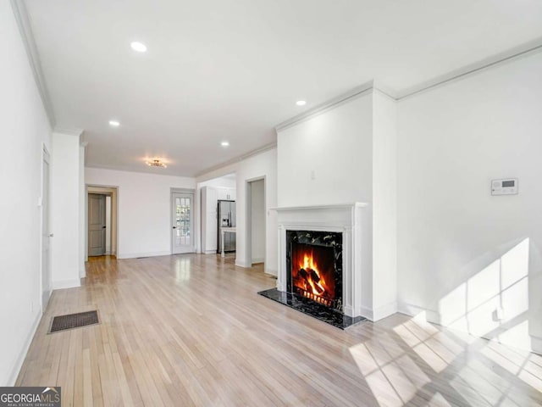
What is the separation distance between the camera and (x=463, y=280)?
2.82m

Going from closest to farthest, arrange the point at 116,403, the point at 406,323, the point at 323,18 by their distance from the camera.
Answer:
the point at 116,403
the point at 323,18
the point at 406,323

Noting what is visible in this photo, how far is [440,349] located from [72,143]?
6236 millimetres

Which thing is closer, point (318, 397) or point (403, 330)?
point (318, 397)

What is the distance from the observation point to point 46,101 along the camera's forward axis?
352 cm

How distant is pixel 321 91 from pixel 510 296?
116 inches

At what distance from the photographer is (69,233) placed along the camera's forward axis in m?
4.80

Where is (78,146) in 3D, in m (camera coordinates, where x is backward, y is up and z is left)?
(-4.89, 1.06, 3.58)

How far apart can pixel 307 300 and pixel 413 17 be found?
3.38m

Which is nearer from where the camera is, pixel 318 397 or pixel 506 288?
pixel 318 397

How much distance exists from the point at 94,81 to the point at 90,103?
0.71 meters

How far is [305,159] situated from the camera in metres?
4.01

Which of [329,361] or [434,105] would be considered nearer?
[329,361]

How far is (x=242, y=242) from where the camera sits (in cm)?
666

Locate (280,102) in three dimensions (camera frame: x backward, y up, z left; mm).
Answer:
(-3635, 1396, -134)

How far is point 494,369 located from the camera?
2.13 meters

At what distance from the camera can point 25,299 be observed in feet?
8.04

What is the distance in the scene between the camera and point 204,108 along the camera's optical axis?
3.81m

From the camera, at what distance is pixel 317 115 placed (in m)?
3.83

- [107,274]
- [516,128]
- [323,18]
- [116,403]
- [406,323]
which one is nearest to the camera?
[116,403]

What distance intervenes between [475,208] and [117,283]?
5676 mm

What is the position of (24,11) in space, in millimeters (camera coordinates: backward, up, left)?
(-2004, 1458, 1877)

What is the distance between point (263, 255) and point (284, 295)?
317 centimetres
